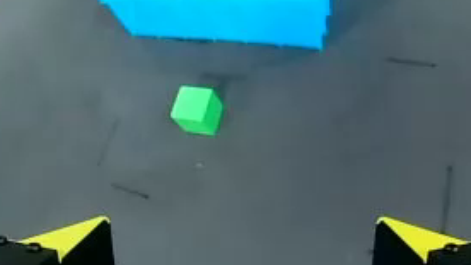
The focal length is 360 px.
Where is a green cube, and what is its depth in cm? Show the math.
Position in the image: (197, 110)
Edges: (174, 105), (221, 114)
Size in pixels = sqrt((221 - 174)**2 + (114 - 105)**2) = 48 px
Physical size ~ 4.0 cm
Distance = focal length * physical size / size in pixels = 360 * 4.0 / 48 = 30.0 cm
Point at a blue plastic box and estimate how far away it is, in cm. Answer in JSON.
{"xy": [261, 9], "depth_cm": 29.0}
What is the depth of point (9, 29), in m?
0.495
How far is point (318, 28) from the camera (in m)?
0.297
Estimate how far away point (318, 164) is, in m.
0.274
